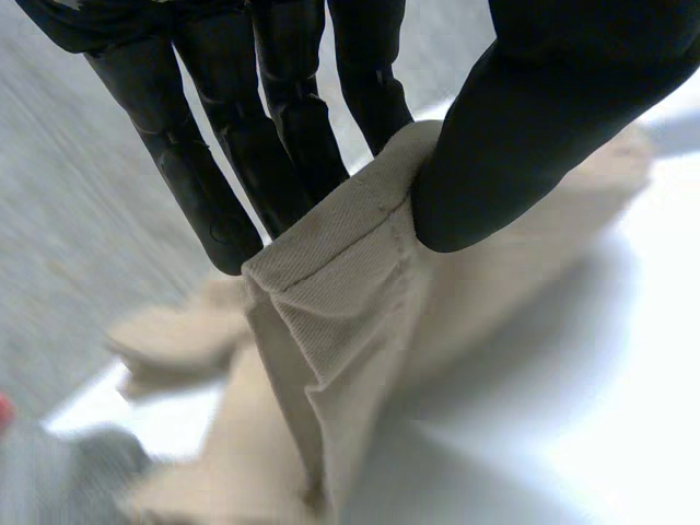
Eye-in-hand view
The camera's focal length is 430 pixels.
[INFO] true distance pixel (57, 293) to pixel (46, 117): 9.1 inches
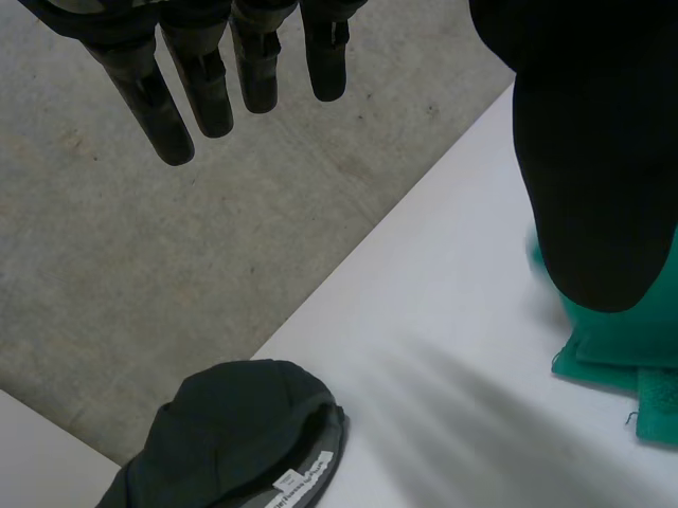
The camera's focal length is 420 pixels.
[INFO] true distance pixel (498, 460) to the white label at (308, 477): 6.4 inches
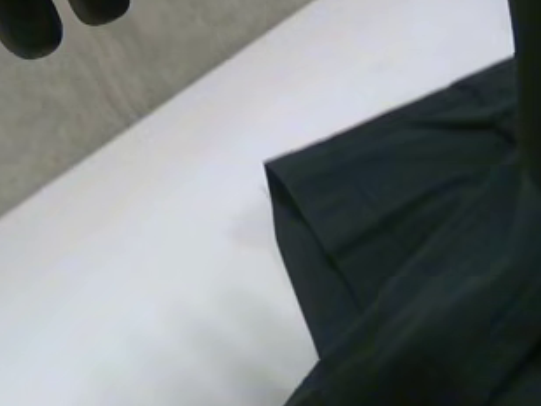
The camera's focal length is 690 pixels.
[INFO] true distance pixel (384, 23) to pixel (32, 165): 14.2 inches
